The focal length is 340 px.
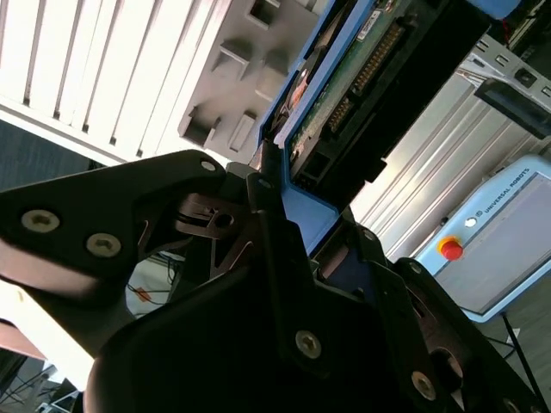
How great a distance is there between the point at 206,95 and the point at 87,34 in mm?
158

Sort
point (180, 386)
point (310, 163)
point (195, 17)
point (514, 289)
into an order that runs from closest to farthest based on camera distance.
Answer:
1. point (180, 386)
2. point (310, 163)
3. point (195, 17)
4. point (514, 289)

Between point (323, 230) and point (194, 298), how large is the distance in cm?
7.7

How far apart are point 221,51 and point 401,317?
1.225 ft

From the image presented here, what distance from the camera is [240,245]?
100 mm

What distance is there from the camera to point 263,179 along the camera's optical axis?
119 millimetres

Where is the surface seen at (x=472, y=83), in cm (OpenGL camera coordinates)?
(25.1, 15.4, -42.8)

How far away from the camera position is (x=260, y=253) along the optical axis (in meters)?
0.09

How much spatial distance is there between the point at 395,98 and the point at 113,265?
102 mm

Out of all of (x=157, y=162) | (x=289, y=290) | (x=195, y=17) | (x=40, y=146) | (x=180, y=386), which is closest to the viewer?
(x=180, y=386)

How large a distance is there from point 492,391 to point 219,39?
0.43m

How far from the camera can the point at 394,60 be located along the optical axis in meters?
0.11

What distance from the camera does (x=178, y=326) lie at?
0.06 metres

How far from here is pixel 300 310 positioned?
73mm

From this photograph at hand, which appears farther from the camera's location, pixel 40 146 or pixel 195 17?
pixel 40 146

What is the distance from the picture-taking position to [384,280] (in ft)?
0.32

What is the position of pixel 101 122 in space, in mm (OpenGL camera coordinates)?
(-242, 115, -473)

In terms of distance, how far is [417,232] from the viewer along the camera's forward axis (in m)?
0.57

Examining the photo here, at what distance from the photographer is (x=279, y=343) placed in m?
0.06

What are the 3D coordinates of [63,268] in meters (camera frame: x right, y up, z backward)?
(-0.039, -0.012, -0.062)

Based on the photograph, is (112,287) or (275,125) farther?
(275,125)
